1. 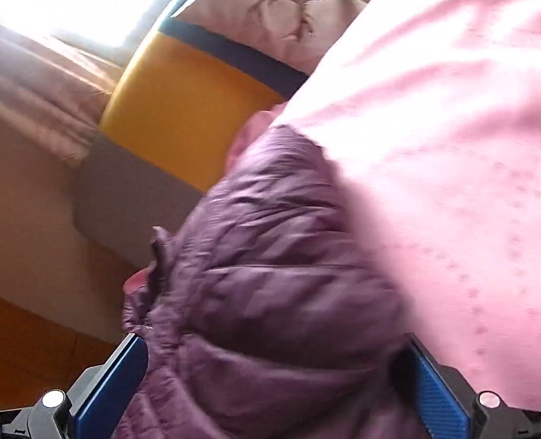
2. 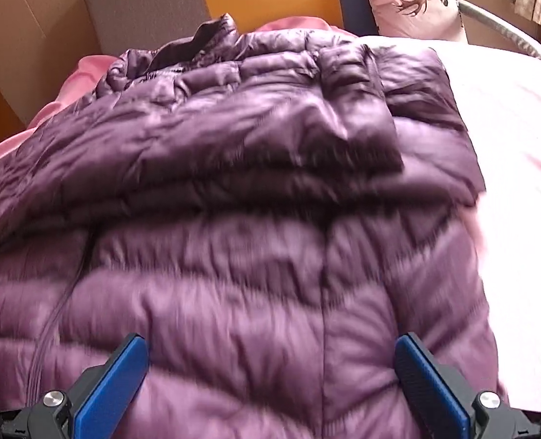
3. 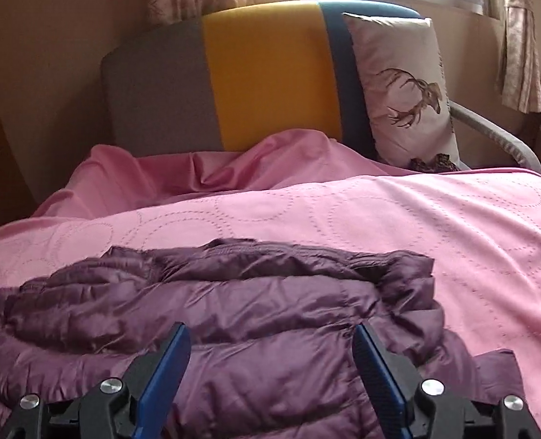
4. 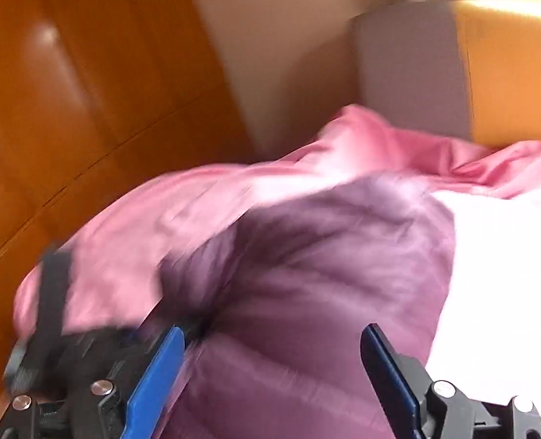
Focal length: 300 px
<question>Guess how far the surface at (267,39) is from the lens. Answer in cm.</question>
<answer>121.5 cm.</answer>
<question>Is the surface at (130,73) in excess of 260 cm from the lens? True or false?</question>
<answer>False.</answer>
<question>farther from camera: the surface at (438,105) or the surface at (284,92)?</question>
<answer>The surface at (284,92).</answer>
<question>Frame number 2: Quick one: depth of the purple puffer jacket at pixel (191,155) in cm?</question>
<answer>15.1 cm.</answer>
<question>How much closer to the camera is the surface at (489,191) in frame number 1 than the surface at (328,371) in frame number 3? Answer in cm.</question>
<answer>3.2 cm.</answer>
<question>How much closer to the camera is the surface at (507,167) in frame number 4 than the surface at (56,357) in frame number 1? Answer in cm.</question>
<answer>49.2 cm.</answer>
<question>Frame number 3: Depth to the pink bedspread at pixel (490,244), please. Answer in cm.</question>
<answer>26.9 cm.</answer>
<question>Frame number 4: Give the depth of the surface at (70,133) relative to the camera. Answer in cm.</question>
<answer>96.5 cm.</answer>
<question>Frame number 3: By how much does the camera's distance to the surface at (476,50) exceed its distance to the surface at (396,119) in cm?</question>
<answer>22.0 cm.</answer>
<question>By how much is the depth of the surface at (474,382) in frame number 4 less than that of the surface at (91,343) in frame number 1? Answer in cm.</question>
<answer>117.7 cm.</answer>
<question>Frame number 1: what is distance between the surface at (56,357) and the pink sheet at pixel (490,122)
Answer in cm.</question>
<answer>174.2 cm.</answer>
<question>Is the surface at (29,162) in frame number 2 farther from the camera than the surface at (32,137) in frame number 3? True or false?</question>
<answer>False.</answer>
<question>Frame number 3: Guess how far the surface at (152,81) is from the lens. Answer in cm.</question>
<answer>84.9 cm.</answer>
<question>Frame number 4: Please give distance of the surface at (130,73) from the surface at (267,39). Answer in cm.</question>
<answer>62.7 cm.</answer>
